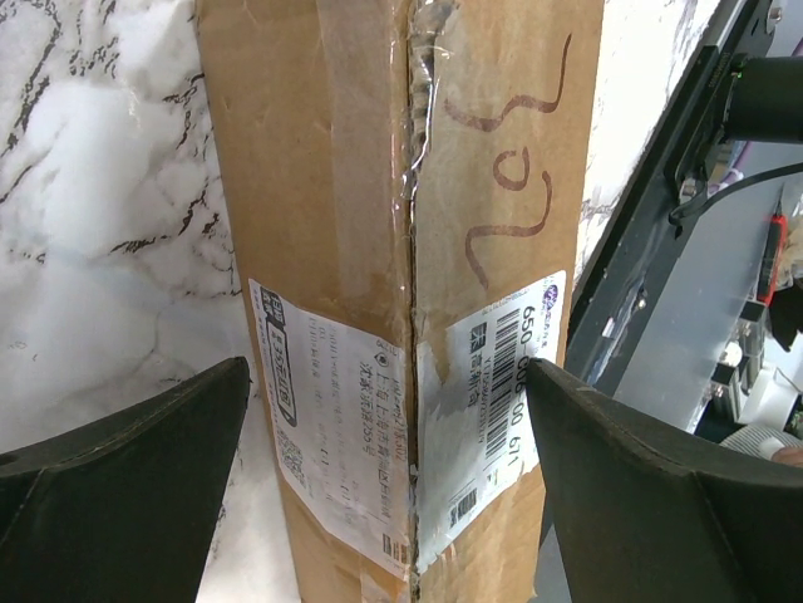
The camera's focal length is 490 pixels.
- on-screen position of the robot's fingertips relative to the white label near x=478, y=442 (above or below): Above.
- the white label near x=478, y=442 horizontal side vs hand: Right.
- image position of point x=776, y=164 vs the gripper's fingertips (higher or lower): Higher.
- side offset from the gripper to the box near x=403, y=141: Right 0.6 centimetres.
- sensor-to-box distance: 8.6 centimetres.
